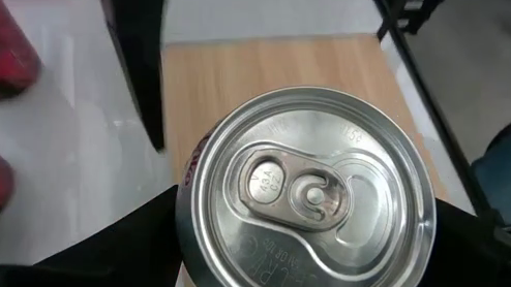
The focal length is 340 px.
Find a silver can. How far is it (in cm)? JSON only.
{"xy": [306, 220], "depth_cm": 7.8}
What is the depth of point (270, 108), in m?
0.088
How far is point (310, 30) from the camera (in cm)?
36.2
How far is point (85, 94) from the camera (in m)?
0.291
